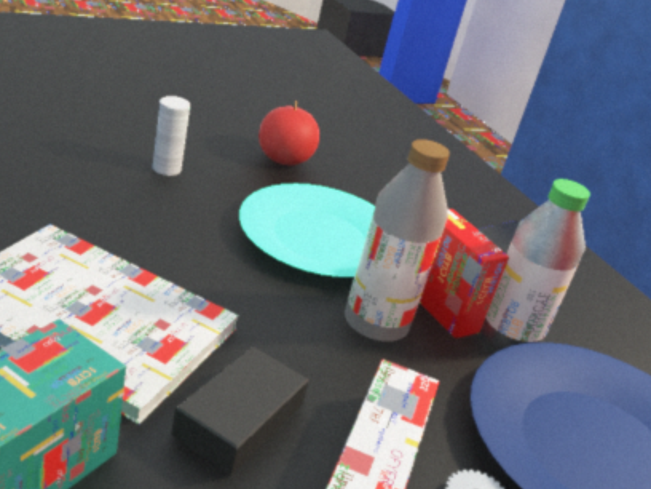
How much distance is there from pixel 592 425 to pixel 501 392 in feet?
0.25

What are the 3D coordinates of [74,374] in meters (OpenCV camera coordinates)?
(-0.148, 0.076, 0.471)

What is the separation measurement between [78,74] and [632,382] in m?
0.74

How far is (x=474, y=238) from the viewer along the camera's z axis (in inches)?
27.59

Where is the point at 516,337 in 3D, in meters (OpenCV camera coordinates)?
(0.167, 0.081, 0.709)

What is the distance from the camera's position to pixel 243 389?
1.851 feet

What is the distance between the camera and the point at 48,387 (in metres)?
0.46

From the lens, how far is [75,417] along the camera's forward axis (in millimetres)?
466

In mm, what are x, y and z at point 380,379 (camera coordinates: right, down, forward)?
(40, 98, 587)

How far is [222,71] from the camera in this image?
3.718 ft

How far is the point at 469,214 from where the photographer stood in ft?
3.03

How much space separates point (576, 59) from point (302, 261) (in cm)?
162.7

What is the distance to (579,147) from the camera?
2147 millimetres

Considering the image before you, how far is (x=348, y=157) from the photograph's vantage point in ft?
3.23

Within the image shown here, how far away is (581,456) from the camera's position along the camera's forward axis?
0.62 meters
